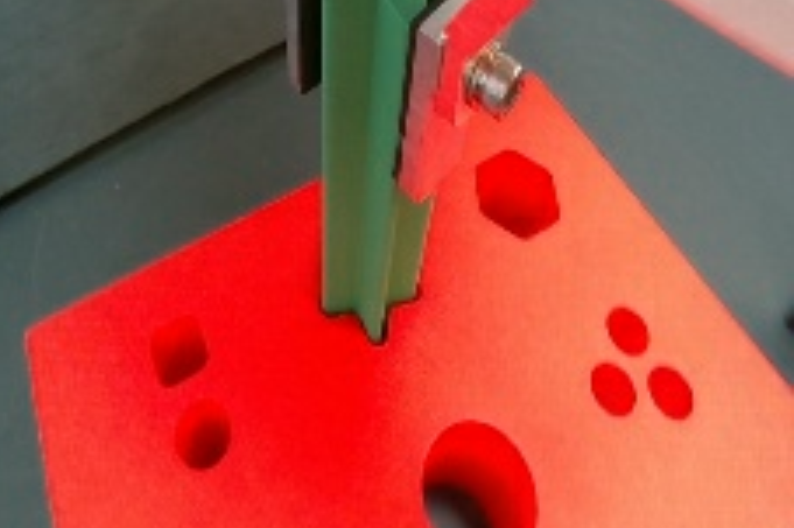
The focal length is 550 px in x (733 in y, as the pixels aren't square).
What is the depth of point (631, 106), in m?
0.319
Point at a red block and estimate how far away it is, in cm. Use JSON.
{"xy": [673, 428], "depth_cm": 17.7}
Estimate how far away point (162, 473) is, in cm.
16.9
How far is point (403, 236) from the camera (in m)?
0.168
